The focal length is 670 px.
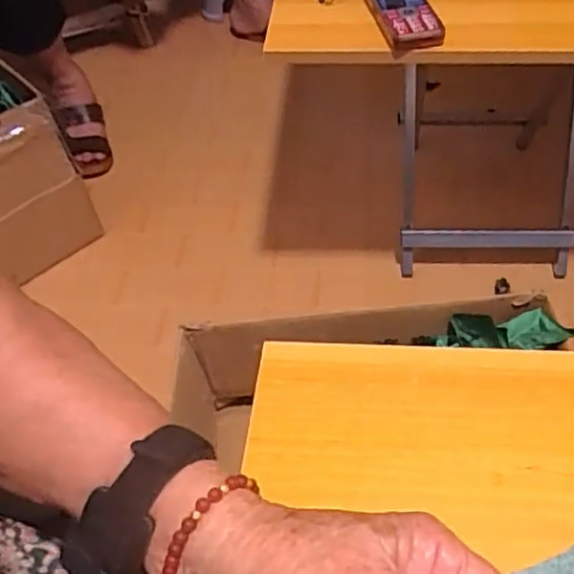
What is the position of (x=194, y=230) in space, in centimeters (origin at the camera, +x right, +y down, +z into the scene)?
(-18.3, -11.9, 141.9)

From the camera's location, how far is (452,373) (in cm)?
42.0

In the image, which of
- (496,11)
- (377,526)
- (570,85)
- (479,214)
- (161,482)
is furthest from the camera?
(479,214)

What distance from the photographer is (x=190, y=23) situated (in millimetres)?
1823

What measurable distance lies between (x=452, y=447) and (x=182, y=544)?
17.8 cm

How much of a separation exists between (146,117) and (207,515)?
4.816ft

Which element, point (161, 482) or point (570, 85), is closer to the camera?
point (161, 482)

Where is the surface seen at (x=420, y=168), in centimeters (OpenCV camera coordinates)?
(30.3, -26.6, 146.5)

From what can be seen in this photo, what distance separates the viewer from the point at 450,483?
37.9cm

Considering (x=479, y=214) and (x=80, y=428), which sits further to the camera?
(x=479, y=214)

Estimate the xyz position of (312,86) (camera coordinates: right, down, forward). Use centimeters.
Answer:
(6.4, -45.5, 151.5)

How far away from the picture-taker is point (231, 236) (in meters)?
1.39

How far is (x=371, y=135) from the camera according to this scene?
142.8 centimetres

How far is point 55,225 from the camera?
1.28 m

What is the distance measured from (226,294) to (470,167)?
594 mm

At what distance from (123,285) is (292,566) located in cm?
107.7

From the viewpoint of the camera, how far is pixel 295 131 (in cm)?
151.3

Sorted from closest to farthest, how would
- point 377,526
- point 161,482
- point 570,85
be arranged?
1. point 377,526
2. point 161,482
3. point 570,85

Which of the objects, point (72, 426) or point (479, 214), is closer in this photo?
point (72, 426)

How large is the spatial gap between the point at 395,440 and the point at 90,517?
177mm

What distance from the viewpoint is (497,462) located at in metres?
0.38

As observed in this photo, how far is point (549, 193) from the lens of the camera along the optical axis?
1.34 meters

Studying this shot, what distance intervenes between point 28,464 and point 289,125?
1.28 meters
